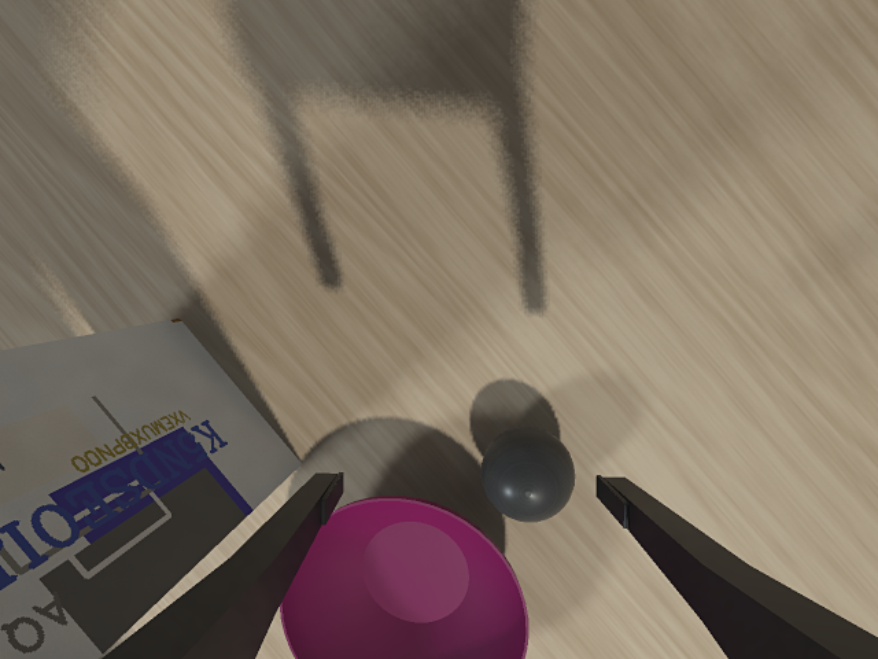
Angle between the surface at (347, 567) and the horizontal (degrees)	39°
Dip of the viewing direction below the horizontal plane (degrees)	78°
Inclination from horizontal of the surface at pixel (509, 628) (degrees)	54°
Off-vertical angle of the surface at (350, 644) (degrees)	43°
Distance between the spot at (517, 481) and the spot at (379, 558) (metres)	0.10 metres
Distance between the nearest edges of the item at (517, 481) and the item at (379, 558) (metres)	0.01 metres
